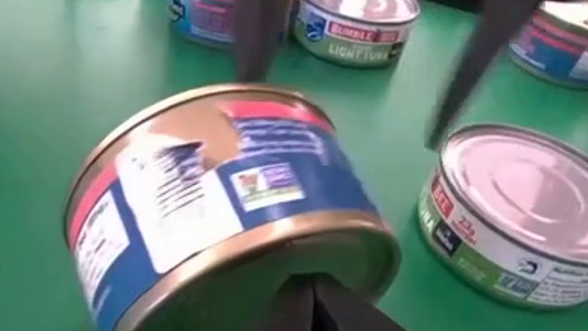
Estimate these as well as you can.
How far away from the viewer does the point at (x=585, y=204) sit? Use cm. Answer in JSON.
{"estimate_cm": 19.7}
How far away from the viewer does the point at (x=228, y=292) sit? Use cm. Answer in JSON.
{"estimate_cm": 10.0}
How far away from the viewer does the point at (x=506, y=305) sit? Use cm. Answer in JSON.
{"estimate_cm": 19.4}
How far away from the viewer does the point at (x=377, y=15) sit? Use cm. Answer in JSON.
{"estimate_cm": 32.3}
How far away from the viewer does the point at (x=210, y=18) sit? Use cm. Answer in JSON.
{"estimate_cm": 30.2}
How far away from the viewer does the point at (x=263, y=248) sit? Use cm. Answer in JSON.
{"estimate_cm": 9.6}
